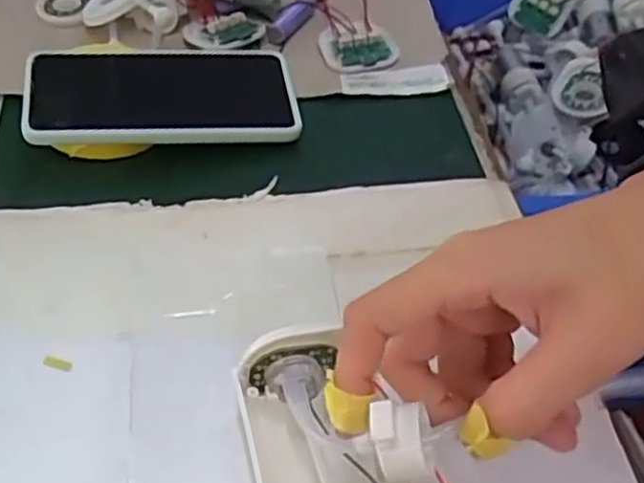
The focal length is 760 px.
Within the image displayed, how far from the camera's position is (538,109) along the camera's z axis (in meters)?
0.630

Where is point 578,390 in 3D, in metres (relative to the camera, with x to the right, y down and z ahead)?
(0.080, 0.048, 0.253)

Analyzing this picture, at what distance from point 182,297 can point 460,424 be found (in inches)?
6.62

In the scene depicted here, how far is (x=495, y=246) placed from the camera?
0.882 feet

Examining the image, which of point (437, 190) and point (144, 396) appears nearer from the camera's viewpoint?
point (144, 396)

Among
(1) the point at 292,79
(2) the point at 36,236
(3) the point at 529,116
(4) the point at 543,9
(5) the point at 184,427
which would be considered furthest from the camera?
(4) the point at 543,9

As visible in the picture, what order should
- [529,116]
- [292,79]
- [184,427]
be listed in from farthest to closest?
[529,116], [292,79], [184,427]

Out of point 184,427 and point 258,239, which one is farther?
point 258,239

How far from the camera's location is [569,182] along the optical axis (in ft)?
2.043

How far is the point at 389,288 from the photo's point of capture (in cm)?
26.9

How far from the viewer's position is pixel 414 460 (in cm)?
26.3

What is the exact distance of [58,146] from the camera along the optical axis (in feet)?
1.450

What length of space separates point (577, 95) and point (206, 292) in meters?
0.370

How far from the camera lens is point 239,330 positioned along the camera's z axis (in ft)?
1.230

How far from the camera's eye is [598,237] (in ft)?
0.869

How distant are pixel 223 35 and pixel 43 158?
15.5 centimetres

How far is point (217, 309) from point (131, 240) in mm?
72

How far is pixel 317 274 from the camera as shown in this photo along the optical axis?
0.401 meters

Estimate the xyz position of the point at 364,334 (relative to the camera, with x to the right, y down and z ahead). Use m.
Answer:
(0.014, 0.033, 0.268)

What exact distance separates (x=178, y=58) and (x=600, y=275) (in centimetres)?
32.9

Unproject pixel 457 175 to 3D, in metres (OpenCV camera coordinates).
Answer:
(0.076, -0.037, 0.456)

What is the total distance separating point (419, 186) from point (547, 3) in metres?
0.361

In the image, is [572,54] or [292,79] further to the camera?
[572,54]
